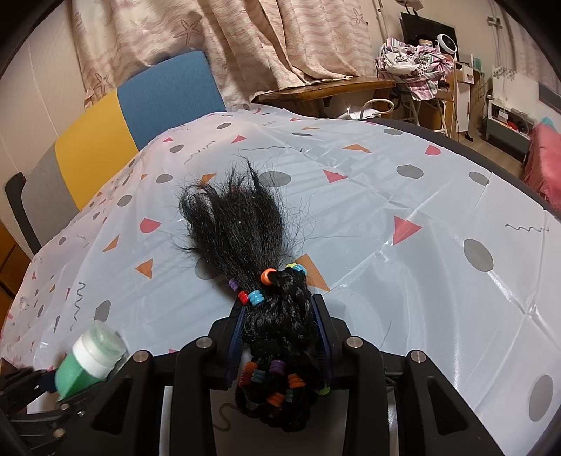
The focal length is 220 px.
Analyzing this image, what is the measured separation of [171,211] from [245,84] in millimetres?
915

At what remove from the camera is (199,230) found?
0.404 ft

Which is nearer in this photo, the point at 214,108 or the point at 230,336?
the point at 230,336

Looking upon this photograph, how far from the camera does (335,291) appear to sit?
0.403 ft

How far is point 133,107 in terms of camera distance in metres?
0.545

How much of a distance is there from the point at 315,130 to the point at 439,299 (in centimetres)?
30.6

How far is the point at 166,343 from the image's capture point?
126 millimetres

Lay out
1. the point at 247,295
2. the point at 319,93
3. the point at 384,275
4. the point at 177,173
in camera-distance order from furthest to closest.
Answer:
the point at 319,93 > the point at 177,173 > the point at 384,275 > the point at 247,295

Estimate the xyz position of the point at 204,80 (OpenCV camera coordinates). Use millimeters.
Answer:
(-282, -629, 612)

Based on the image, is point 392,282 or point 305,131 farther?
point 305,131

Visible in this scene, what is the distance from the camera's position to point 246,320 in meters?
0.090

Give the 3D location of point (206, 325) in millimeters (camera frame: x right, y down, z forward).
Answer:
(-48, 54, 131)

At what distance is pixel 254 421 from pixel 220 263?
87 mm

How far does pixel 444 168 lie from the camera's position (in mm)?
182

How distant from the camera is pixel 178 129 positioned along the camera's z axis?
43.4 cm

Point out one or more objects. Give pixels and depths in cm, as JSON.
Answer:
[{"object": "black hairpiece", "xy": [242, 239], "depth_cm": 10.7}]

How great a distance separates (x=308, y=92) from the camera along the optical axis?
22.12 inches

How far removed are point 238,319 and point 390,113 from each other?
957 mm
